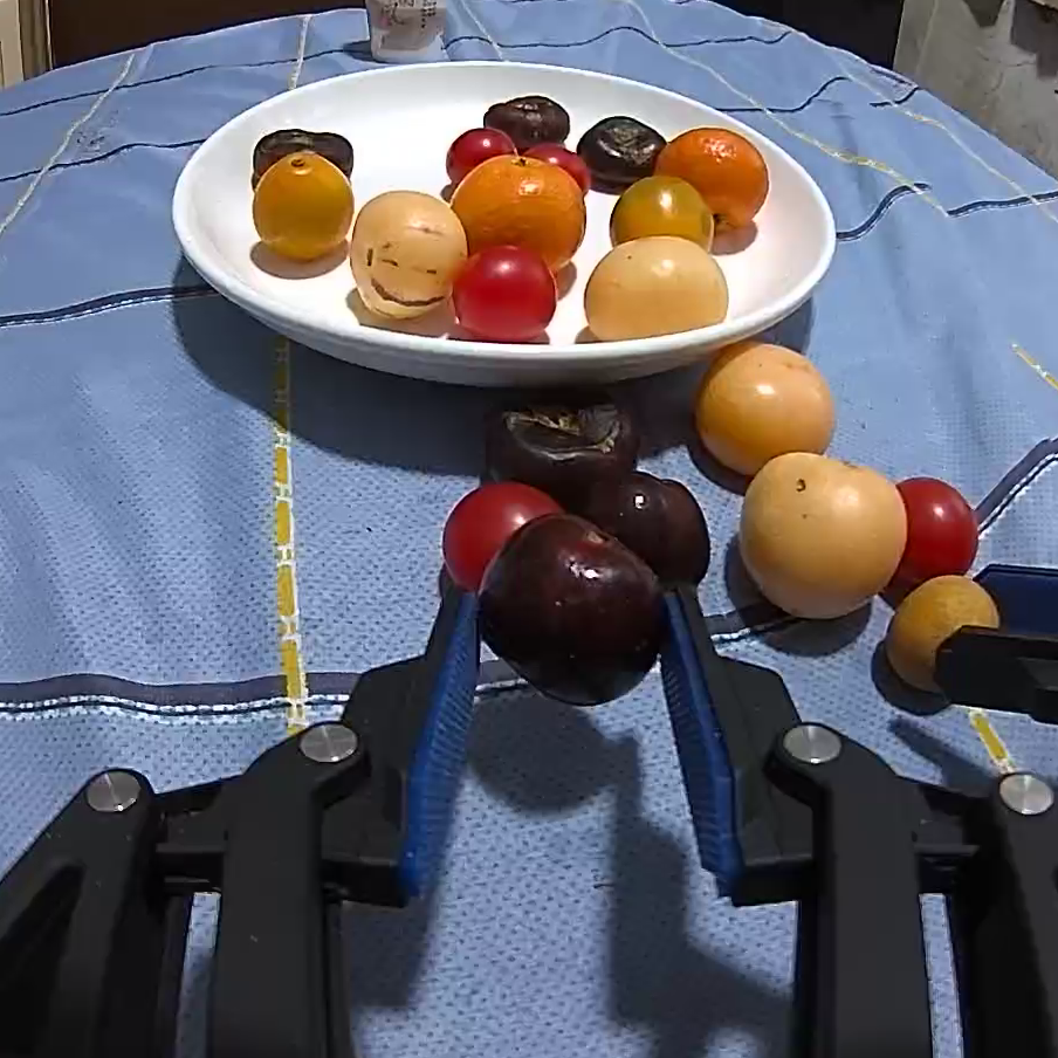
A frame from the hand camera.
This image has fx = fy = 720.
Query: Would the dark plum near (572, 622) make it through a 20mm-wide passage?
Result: no
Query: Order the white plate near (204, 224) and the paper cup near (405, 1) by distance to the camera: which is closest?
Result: the white plate
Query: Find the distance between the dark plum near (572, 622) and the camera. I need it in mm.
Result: ~107mm
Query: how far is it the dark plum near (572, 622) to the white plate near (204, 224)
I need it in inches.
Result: ~7.8in
